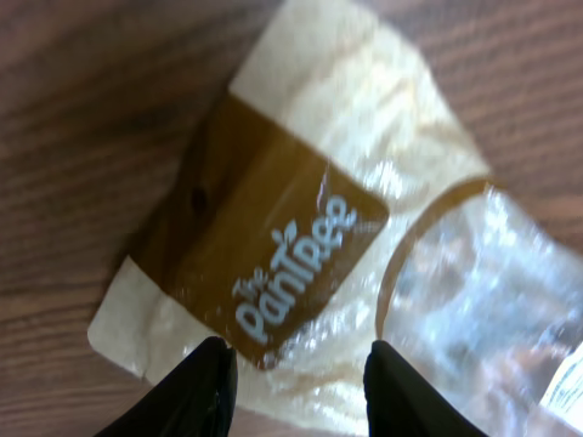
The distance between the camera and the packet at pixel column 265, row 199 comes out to 12.7 cm.
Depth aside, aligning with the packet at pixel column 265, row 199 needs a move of 0.9 cm left and 2.2 cm up.
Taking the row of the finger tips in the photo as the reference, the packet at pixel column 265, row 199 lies above it.
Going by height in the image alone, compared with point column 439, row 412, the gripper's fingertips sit higher.
